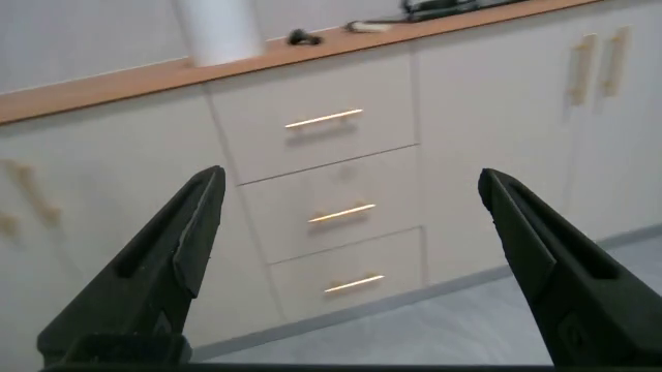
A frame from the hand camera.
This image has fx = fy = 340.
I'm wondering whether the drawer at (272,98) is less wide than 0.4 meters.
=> Yes
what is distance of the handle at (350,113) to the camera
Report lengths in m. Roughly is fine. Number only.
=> 0.67
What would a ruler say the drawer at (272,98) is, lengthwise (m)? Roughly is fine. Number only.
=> 0.38
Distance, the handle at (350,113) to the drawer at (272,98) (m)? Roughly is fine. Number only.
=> 0.15
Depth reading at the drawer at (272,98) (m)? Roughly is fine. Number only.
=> 0.63
